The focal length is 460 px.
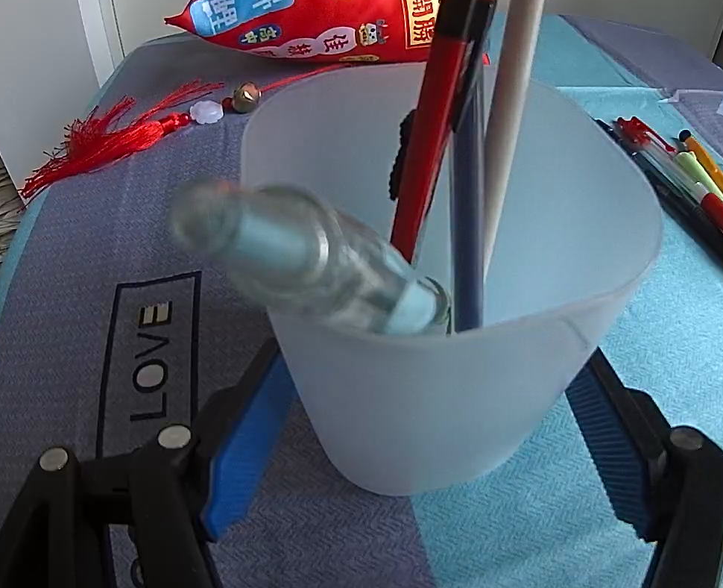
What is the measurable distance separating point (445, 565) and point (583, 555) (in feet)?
0.133

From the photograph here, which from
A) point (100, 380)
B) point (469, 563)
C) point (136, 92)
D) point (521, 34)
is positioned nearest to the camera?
point (521, 34)

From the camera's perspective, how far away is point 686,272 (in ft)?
0.559

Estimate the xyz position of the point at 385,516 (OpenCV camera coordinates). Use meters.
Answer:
(0.005, 0.065, 0.122)

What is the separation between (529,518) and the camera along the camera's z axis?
11.7cm

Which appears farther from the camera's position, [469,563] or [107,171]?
[107,171]

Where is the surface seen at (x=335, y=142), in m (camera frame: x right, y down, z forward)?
(-0.006, -0.031, 0.093)

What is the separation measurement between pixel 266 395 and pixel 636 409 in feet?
0.256

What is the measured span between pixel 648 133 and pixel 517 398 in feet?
0.763

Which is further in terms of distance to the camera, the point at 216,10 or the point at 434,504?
the point at 216,10

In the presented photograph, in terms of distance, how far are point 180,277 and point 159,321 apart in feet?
0.073

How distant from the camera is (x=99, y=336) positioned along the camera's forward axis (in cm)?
15.9

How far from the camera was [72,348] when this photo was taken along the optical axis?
0.509ft

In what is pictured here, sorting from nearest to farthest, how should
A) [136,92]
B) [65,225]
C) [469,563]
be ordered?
[469,563]
[65,225]
[136,92]

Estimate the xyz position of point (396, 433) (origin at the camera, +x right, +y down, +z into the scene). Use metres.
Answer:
(0.006, 0.026, 0.082)

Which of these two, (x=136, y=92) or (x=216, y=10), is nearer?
(x=216, y=10)

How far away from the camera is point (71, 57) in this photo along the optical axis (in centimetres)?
45.7

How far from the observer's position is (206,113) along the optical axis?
250 mm

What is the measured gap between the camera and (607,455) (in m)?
0.082

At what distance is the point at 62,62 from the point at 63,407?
548mm

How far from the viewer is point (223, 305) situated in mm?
169

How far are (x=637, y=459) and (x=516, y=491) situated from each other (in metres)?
0.063

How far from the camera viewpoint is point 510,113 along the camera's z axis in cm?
8.5
